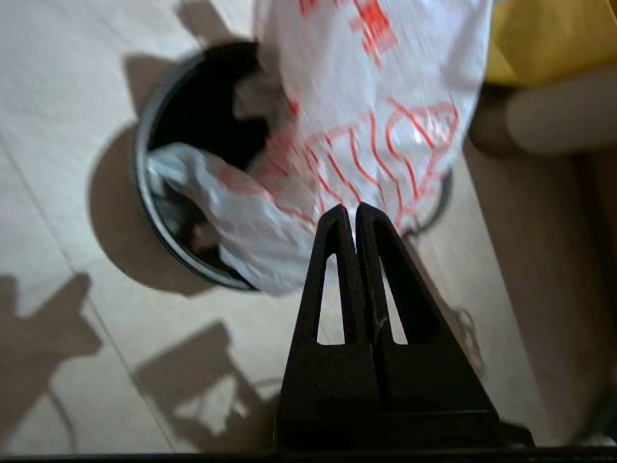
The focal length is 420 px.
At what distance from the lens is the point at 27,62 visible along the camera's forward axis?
1.905ft

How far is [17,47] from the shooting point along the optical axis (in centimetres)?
57.7

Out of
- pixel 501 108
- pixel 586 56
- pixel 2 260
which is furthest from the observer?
pixel 501 108

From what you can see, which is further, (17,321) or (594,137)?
(594,137)

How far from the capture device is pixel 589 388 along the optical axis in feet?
3.326

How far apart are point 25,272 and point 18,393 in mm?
165

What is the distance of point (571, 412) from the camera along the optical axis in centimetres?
99.1

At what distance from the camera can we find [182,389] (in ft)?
2.158

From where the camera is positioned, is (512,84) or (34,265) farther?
(512,84)

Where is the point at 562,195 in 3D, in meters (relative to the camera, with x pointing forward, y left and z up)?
(1.001, -0.612, 0.088)

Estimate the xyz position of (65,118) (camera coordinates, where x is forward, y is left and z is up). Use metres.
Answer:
(0.596, 0.344, 0.160)

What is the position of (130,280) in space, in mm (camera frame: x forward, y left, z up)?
(628, 267, -73)

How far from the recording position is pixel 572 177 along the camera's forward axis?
102.4 centimetres

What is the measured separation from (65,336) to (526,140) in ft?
2.832

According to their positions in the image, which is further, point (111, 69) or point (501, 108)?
point (501, 108)

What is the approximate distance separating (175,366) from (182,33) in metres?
0.528

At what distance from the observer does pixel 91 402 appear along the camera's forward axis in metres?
0.604

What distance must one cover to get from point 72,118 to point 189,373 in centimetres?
41.7

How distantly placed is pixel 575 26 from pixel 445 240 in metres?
0.425

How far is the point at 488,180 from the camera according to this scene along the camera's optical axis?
0.909m

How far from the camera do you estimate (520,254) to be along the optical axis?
37.15 inches

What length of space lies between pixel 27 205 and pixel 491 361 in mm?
910

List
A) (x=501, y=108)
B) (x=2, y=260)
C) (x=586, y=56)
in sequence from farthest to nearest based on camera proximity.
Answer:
(x=501, y=108) → (x=586, y=56) → (x=2, y=260)
